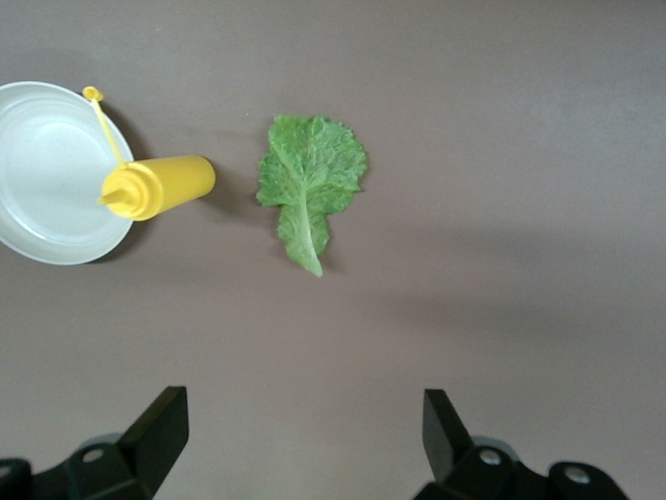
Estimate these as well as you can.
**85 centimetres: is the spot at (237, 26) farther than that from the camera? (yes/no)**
No.

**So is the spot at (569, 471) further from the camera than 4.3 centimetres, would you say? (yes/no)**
Yes.

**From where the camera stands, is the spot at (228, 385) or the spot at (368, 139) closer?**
The spot at (368, 139).

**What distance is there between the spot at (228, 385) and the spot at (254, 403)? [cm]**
4.2 centimetres.

